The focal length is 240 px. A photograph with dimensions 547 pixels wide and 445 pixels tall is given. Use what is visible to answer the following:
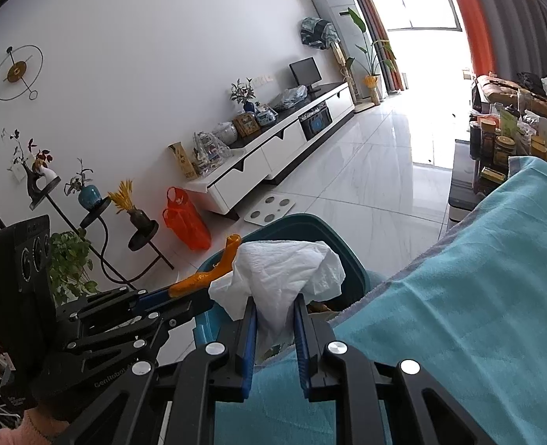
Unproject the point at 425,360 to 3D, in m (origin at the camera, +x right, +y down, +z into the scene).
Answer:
(0.088, 0.076, 0.100)

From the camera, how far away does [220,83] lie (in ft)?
5.642

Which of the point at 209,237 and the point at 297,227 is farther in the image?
the point at 209,237

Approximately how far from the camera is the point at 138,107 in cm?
133.5

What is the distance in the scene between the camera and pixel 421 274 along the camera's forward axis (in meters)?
0.146

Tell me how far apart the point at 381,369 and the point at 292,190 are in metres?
1.676

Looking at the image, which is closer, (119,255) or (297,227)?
(297,227)

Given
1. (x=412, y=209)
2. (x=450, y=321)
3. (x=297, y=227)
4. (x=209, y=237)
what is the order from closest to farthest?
(x=450, y=321) < (x=297, y=227) < (x=412, y=209) < (x=209, y=237)

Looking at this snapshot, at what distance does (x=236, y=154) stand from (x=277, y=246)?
1.590m

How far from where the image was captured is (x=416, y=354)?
0.347 feet

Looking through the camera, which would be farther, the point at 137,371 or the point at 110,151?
the point at 110,151

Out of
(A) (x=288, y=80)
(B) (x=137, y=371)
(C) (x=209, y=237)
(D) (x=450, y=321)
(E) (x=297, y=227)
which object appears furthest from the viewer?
(A) (x=288, y=80)

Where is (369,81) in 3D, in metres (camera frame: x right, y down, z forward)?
(1.213, -1.840, 2.549)

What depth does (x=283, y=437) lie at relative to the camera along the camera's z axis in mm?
94

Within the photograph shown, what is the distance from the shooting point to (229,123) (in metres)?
1.745

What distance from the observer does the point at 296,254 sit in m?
0.121

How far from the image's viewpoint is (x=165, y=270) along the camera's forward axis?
158.6cm

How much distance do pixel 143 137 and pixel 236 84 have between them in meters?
0.897

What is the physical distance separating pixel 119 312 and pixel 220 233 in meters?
1.493

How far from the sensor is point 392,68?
2571 mm

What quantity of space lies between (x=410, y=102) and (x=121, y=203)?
3.224m

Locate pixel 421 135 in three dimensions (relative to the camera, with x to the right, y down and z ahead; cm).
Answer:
(131.7, -81.2, 176.4)

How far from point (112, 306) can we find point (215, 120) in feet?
6.127
